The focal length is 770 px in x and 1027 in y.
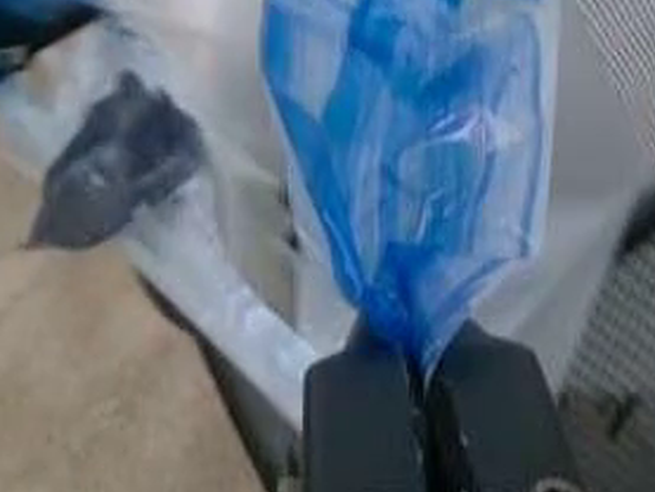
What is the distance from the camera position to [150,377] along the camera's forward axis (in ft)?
2.394

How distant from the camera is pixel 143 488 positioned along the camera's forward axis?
615 millimetres

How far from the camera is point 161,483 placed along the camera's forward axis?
61.4 centimetres

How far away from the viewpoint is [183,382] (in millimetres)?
704

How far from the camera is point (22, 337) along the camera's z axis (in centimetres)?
86.7

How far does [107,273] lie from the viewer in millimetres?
916

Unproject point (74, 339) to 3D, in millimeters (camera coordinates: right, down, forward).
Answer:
(-274, 76, 828)

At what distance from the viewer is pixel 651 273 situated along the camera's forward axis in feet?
0.624

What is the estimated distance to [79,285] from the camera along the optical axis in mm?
919

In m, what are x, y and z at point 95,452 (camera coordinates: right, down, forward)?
(-0.204, 0.137, 0.669)

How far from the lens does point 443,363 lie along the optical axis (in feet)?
0.384
